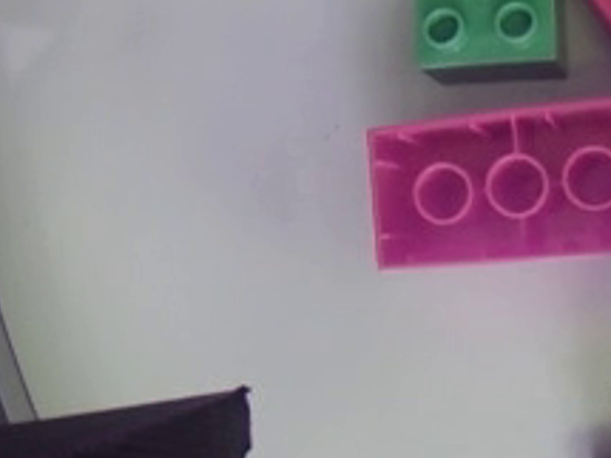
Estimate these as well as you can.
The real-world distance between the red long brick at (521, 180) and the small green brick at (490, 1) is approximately 4cm.
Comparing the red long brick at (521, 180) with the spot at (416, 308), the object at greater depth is the spot at (416, 308).
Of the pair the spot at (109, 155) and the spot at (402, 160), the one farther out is the spot at (109, 155).
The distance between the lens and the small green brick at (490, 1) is 13cm.
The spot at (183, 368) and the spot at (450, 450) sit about 9cm from each other.
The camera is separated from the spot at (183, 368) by 20cm.
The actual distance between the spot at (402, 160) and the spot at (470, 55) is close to 3cm.
